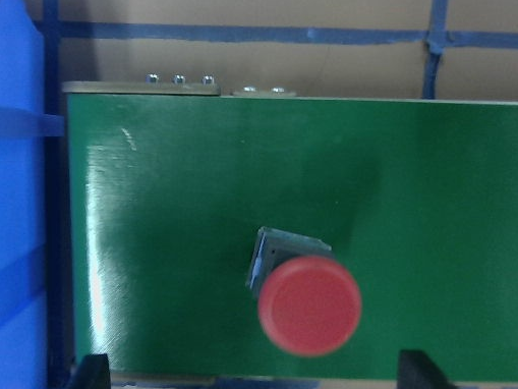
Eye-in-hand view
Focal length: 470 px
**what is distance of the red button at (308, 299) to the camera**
The camera is 18.9 centimetres from the red button at (308, 299).

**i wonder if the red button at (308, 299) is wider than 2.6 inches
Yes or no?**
no

